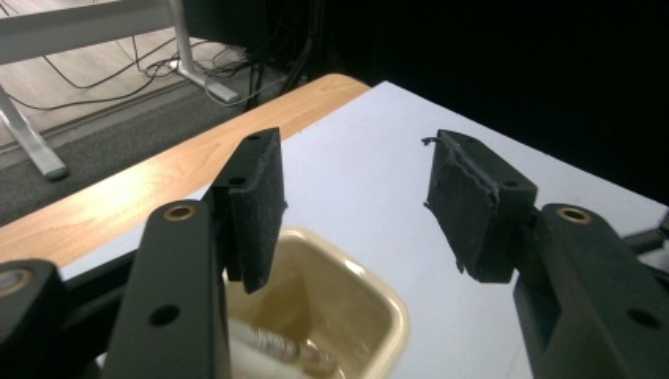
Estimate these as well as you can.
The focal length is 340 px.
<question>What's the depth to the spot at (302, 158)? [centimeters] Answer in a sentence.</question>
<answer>The spot at (302, 158) has a depth from the camera of 38 centimeters.</answer>
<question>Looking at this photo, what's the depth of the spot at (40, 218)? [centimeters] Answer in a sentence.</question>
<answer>The spot at (40, 218) sits 31 centimeters from the camera.</answer>
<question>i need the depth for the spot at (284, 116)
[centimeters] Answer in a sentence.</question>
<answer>The spot at (284, 116) is at a depth of 48 centimeters.</answer>
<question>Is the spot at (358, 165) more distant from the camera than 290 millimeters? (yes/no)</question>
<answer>yes</answer>
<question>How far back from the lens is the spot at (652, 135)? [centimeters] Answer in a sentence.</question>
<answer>The spot at (652, 135) lies at roughly 71 centimeters from the camera.</answer>
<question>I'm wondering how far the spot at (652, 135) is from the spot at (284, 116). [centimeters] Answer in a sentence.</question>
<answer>The vector from the spot at (284, 116) to the spot at (652, 135) has a length of 77 centimeters.</answer>
